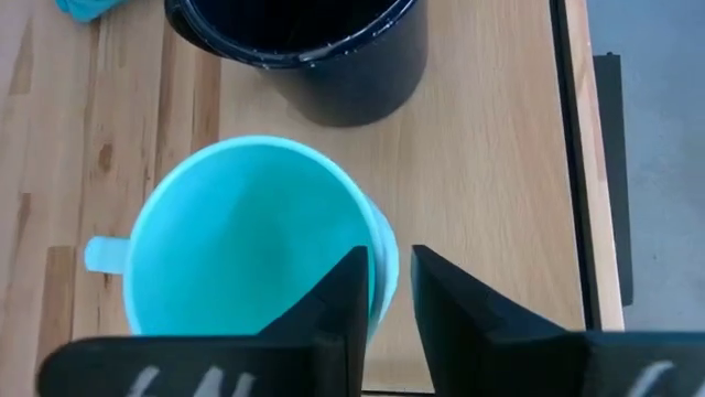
What's the z-distance of pixel [469, 294] from the camera? A rough figure will do.
7 centimetres
Where along the depth axis is pixel [324, 120], counting from the camera? A rough figure will do.
19 centimetres
Is pixel [351, 367] located more distant from the camera compared to pixel [632, 81]? Answer yes or no.
no
